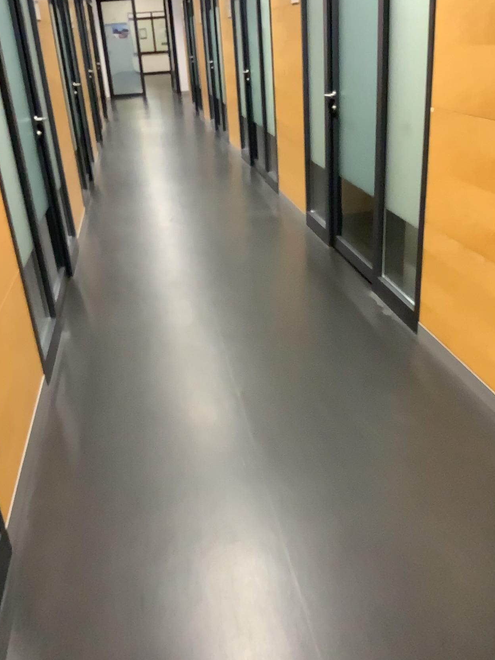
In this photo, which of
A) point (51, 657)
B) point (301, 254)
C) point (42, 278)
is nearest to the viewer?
point (51, 657)

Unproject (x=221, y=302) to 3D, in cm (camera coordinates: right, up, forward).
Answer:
(-15, 16, 373)

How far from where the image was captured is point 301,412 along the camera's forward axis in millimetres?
2610

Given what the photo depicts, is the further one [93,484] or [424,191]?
[424,191]

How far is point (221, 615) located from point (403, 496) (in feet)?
2.39

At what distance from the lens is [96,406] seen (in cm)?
277

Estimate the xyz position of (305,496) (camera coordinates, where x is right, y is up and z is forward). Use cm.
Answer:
(19, -55, 213)

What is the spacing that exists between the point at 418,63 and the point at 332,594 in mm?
2242

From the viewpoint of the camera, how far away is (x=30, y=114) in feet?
12.0

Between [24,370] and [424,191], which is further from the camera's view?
[424,191]

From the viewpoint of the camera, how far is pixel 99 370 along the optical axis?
10.1 feet

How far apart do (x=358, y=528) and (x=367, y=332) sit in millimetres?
1427

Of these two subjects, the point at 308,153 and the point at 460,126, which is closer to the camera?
the point at 460,126

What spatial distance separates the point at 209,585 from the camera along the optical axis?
181 centimetres

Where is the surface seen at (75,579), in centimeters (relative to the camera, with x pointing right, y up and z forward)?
(-50, -73, 187)

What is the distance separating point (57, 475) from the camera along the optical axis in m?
2.33

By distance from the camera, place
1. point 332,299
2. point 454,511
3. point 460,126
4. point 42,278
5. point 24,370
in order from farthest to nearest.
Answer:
point 332,299, point 42,278, point 460,126, point 24,370, point 454,511

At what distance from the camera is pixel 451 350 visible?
282 cm

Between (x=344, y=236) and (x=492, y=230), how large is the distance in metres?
2.32

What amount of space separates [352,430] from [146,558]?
3.09 ft

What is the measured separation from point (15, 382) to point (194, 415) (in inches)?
30.5

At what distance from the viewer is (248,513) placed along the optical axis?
2074 mm

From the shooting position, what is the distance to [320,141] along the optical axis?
15.5 ft
